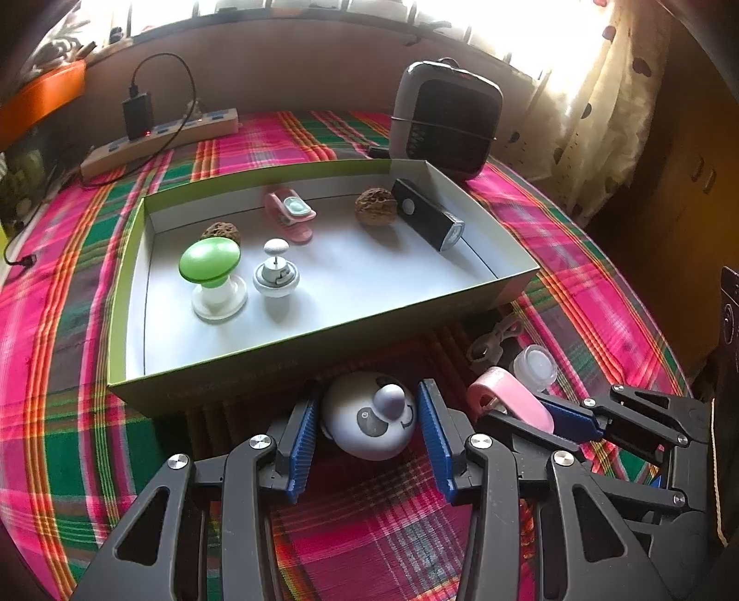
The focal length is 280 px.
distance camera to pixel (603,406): 101 mm
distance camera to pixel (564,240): 285 mm
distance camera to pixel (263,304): 149 mm
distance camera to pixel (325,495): 100 mm
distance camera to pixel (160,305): 133 mm
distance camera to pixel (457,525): 98 mm
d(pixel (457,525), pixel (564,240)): 333 mm
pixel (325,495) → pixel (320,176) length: 211 mm
